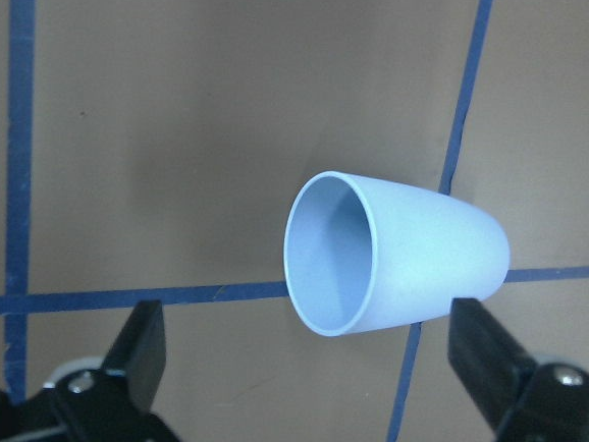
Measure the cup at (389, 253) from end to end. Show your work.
Physical size ≈ 12.1 cm
Edges: (284, 253), (509, 253)
Size in the image = 509 - 284 = 225 px
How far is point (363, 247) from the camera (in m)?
0.276
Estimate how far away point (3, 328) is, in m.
0.230
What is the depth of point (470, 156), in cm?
30.5
